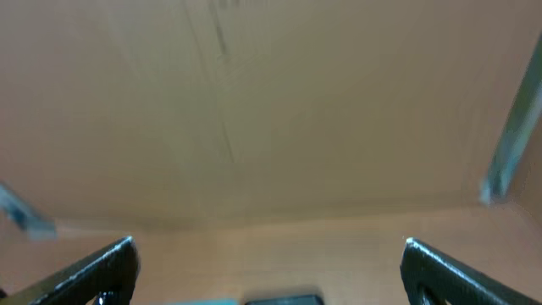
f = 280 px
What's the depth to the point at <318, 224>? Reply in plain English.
Somewhere near 85.5 cm.

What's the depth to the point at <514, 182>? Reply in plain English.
Somewhere near 73.9 cm.

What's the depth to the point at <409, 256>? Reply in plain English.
Somewhere near 9.1 cm.

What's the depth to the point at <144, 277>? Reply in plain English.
Somewhere near 80.5 cm.

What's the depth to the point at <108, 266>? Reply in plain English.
Somewhere near 7.8 cm.

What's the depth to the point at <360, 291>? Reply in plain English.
Somewhere near 65.6 cm.

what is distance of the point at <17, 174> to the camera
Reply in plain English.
That's 77.9 cm.

